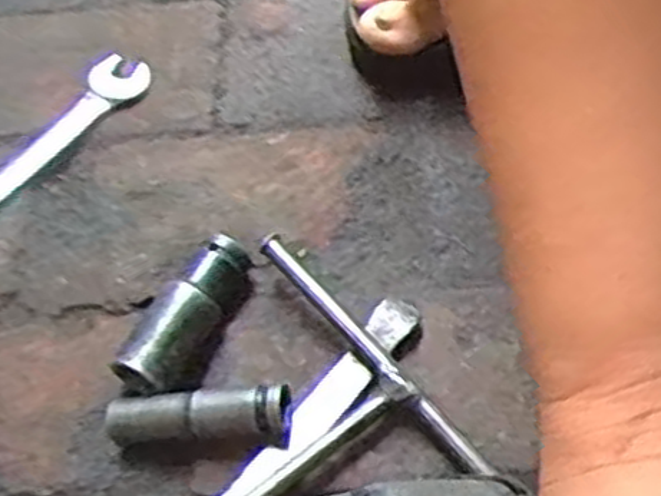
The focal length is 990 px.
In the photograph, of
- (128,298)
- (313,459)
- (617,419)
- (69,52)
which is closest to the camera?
(617,419)

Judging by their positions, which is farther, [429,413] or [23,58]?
[23,58]

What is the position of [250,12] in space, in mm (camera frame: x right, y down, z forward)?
(-47, -139, 591)

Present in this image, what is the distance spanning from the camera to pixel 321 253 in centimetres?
49.4

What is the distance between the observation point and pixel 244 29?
58.6cm

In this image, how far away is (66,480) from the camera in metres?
0.443

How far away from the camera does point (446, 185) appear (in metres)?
0.507

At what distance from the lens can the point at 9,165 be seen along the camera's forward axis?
55.0 cm

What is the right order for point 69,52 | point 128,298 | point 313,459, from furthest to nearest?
point 69,52
point 128,298
point 313,459

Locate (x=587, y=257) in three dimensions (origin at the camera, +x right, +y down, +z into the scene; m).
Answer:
(0.053, 0.002, 0.199)

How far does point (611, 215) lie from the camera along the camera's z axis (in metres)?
0.197

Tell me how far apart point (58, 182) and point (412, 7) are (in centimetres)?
21.2

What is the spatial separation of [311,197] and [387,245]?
0.048 meters

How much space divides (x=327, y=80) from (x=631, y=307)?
0.379 meters

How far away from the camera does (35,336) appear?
0.490 m

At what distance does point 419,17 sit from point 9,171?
237mm

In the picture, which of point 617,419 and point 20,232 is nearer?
point 617,419

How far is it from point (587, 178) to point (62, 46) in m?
0.464

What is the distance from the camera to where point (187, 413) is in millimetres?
434

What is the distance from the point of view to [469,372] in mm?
445

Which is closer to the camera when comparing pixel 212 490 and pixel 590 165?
pixel 590 165

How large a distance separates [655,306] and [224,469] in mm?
275

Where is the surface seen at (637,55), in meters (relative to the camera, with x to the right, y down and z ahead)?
(0.064, -0.040, 0.202)
